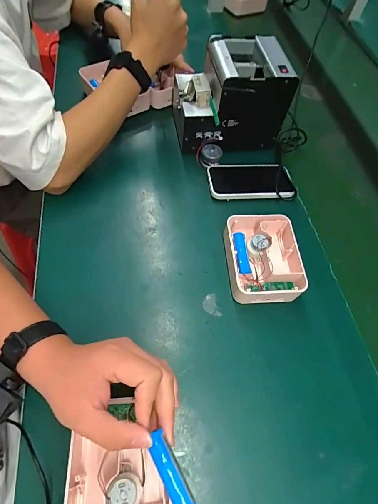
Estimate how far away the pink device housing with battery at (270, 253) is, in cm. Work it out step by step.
Edge pixels: (265, 214), (265, 303)
Actual size ≈ 13.1 cm
Size in pixels = 303 - 214 = 89 px
Focal length ≈ 310 px
Depth = focal length × actual size / size in pixels = 310 × 13.1 / 89 = 45.6 cm
